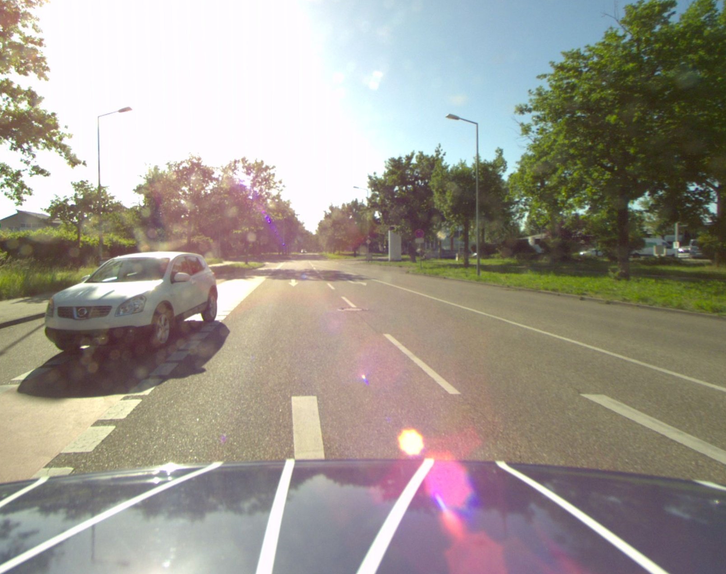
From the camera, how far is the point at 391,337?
26.2ft

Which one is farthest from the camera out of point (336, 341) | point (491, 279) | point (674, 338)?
point (491, 279)

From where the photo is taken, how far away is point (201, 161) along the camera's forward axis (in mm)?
41902

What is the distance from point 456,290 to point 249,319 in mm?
10369

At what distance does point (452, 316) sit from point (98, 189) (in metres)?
20.9

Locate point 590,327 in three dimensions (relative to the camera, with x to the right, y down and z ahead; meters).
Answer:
(4.79, 0.84, 10.10)

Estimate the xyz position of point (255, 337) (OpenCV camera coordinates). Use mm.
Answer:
(-2144, 977, 7841)

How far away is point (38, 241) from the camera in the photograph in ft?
70.2

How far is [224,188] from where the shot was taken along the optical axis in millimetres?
38337

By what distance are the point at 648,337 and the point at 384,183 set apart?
28.7 meters

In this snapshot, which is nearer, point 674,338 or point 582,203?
point 674,338

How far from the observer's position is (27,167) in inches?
461

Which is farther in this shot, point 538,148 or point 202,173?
point 202,173

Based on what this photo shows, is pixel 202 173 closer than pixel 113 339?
No

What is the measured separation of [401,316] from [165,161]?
41.4 meters

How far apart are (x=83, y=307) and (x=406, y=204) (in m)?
35.0

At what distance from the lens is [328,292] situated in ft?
52.5

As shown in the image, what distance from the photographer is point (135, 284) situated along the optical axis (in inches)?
302

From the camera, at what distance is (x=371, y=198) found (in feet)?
143

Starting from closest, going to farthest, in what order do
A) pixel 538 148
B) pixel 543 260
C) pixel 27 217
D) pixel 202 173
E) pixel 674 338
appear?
1. pixel 674 338
2. pixel 538 148
3. pixel 543 260
4. pixel 202 173
5. pixel 27 217

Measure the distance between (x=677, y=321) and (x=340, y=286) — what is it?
11.1m

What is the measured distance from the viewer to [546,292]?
1694 centimetres

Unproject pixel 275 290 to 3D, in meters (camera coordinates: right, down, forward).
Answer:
(-3.76, 0.15, 16.77)
